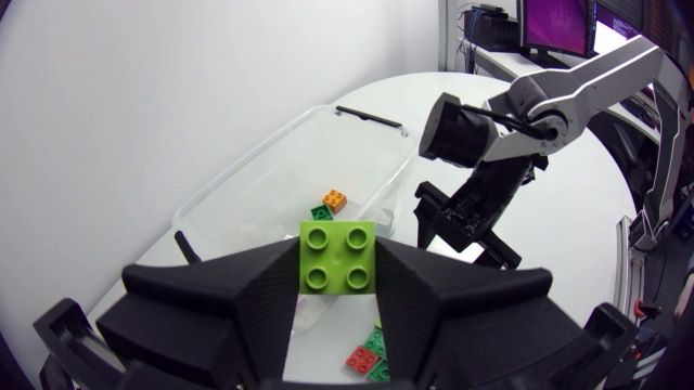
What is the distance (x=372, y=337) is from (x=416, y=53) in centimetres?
121.1

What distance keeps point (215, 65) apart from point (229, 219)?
34.7 cm

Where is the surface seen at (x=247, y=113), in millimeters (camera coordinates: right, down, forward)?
(-217, -155, 558)

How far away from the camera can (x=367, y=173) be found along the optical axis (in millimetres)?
391

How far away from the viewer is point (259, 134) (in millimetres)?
609

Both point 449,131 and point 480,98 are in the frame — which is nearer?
point 449,131

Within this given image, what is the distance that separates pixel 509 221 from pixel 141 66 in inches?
29.08

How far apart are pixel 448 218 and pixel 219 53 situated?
52.2 centimetres

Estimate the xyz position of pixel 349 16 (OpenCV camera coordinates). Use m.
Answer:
(0.041, -0.515, 0.671)

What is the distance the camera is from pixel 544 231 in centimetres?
32.2

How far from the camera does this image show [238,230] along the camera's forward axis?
12.81 inches

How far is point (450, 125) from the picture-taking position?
7.61 inches

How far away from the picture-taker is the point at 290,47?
569 mm

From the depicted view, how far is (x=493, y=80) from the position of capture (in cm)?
74.8

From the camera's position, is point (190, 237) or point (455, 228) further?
point (190, 237)

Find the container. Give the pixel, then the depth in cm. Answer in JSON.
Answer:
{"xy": [283, 173], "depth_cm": 36.1}

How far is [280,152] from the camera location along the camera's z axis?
1.131 feet

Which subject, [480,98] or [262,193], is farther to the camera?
[480,98]
